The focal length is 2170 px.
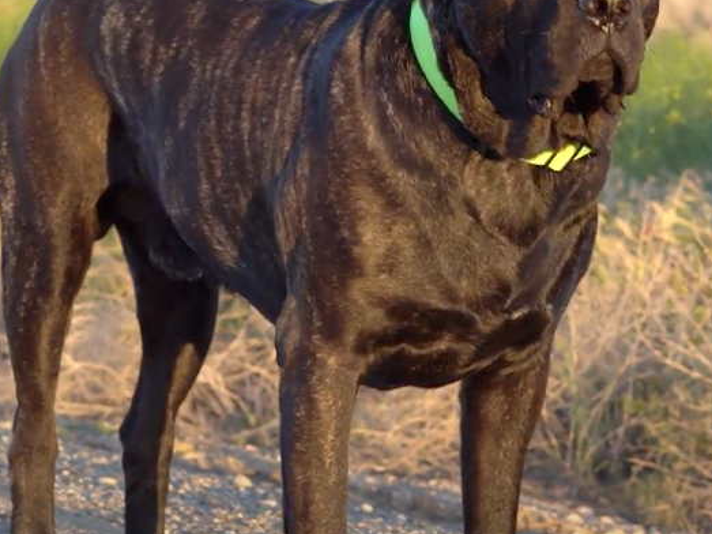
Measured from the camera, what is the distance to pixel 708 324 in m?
9.25

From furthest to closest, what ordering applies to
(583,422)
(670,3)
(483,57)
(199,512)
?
1. (670,3)
2. (583,422)
3. (199,512)
4. (483,57)

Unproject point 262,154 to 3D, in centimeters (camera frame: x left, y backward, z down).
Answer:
(24, -547, -28)

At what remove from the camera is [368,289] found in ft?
16.3

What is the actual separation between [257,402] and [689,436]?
2051 mm

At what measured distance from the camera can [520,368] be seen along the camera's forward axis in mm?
5244

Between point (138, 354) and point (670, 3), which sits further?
point (670, 3)

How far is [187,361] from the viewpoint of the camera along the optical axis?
631 cm

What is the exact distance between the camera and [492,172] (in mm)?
4952

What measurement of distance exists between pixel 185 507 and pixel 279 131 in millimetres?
2375

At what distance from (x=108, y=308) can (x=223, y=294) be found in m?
0.60

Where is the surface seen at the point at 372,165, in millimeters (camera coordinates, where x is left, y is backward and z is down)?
(-38, -5010, -234)

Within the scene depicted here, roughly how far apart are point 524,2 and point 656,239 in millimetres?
5222

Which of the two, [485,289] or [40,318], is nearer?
[485,289]

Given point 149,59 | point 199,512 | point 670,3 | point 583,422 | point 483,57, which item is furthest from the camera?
point 670,3

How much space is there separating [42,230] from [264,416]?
366 cm

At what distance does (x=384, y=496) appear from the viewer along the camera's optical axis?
333 inches

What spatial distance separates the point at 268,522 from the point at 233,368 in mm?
2786

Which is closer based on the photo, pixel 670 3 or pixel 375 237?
pixel 375 237

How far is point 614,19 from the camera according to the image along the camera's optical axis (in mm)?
4610

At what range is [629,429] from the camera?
30.1ft

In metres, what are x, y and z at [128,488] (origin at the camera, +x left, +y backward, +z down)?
(0.64, -6.16, 0.63)

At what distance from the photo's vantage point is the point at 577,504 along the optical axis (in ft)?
29.1
